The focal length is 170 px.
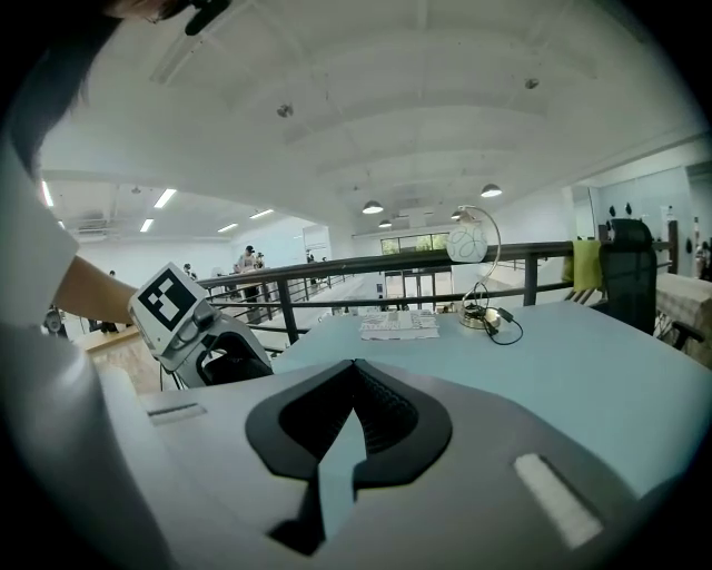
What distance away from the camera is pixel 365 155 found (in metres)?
3.437

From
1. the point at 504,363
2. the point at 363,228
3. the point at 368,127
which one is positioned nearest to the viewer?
the point at 504,363

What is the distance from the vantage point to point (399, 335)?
1.659ft

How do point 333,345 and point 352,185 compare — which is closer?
point 333,345

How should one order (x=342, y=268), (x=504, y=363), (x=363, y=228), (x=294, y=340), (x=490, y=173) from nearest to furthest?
(x=504, y=363) → (x=342, y=268) → (x=294, y=340) → (x=490, y=173) → (x=363, y=228)

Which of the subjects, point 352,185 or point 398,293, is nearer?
point 352,185

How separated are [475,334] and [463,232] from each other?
1.045ft

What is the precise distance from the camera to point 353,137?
9.382ft

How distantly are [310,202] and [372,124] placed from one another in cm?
236.7

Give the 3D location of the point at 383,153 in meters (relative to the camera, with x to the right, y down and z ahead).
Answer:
(0.594, -2.878, 3.376)

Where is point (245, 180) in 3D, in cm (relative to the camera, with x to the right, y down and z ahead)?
(-193.1, -165.8, 235.7)

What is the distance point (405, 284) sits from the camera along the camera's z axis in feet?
23.650

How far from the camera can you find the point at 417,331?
0.494 meters

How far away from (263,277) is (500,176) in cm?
598.5

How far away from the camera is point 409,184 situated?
4507mm

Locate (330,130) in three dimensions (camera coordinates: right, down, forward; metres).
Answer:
(-0.509, -2.800, 2.610)

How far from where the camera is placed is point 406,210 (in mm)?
5674

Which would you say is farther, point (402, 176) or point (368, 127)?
point (402, 176)

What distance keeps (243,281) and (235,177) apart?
7.642 ft

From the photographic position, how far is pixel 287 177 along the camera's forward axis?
3.188m

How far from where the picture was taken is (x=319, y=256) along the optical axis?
540.4 cm

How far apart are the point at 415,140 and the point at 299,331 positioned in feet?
13.589

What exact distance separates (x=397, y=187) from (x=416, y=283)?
405.1 cm
